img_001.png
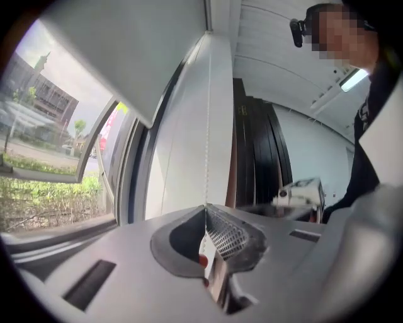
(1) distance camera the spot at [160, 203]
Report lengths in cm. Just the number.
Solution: 25.5
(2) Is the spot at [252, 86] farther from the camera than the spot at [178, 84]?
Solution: yes
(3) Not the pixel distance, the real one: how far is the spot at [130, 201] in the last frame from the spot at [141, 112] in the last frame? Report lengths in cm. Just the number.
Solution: 25.8
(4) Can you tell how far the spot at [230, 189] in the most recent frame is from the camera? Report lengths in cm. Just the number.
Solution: 30.6
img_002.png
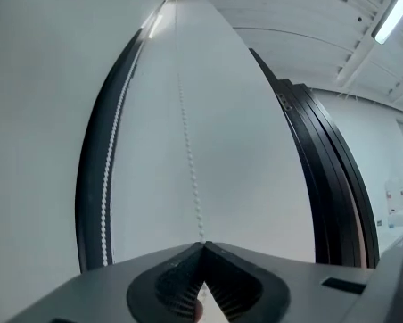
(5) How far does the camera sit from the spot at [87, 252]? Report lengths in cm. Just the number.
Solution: 9.9
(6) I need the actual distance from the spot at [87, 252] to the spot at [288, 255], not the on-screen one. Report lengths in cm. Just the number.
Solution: 21.7
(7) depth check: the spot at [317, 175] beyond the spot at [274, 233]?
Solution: yes
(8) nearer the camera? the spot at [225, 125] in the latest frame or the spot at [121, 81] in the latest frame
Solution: spot at [225, 125] in the latest frame
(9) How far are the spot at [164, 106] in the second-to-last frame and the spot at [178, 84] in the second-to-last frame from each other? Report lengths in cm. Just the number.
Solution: 13.6
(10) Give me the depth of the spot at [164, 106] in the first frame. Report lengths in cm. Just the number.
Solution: 30.1
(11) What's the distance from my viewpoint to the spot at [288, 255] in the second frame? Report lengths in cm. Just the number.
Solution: 10.5
